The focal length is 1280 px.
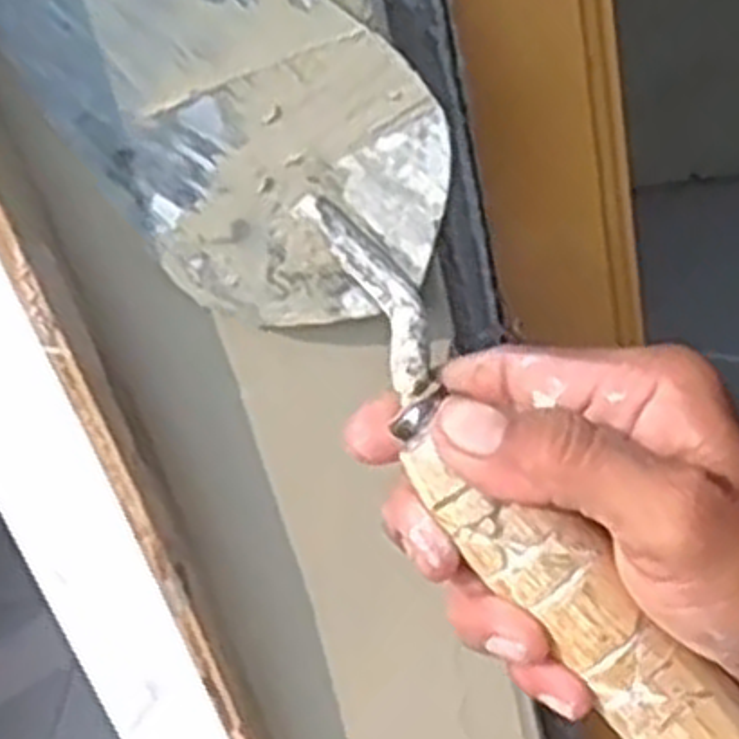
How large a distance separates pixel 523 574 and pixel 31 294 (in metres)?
0.15

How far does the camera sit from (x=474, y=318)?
0.45 meters

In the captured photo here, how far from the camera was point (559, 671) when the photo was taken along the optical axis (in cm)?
33.3

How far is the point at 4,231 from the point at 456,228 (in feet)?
0.48

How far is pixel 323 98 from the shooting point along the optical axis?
0.34 m

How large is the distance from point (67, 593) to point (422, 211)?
28.6 cm

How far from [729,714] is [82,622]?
1.081 ft

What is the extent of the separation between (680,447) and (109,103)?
172 mm

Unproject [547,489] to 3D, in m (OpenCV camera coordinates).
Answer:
(0.044, 0.030, 0.312)

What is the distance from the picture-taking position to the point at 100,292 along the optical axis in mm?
389

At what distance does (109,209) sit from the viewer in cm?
37.0

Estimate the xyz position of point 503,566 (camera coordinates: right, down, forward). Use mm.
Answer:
(35, 51, 329)

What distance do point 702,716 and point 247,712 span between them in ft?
0.67

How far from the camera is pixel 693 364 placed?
328 millimetres

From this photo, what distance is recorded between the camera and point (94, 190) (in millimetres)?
368

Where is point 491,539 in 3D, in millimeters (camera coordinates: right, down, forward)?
(31, 44, 327)

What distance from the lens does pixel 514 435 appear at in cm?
31.6

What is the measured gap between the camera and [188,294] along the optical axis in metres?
0.38
